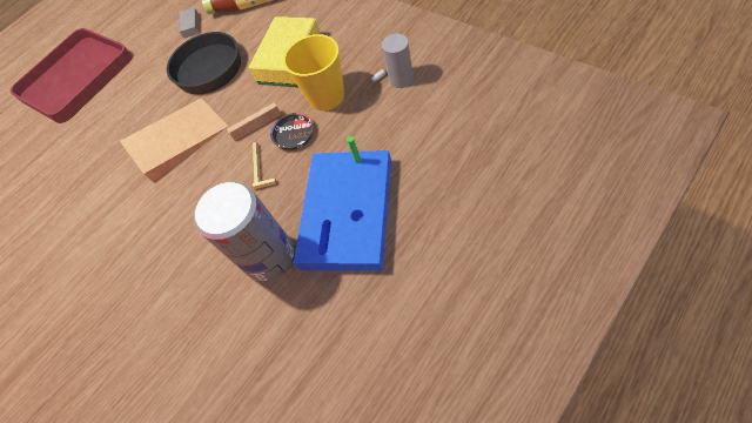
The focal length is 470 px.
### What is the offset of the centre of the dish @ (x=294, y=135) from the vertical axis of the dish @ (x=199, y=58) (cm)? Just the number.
22.4

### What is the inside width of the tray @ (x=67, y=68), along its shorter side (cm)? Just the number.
13.7

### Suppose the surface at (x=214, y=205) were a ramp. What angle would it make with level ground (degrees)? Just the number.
0

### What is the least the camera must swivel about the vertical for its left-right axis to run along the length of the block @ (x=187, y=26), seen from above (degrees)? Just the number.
78

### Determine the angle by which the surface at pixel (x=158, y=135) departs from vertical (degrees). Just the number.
80

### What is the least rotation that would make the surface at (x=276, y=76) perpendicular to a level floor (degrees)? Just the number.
0

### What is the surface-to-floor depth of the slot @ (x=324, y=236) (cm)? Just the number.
2.1

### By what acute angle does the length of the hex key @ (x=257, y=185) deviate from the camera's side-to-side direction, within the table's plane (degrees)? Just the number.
80

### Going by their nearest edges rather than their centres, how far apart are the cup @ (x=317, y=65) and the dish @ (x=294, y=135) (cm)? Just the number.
1.8

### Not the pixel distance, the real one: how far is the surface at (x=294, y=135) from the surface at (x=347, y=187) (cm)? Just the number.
13.7

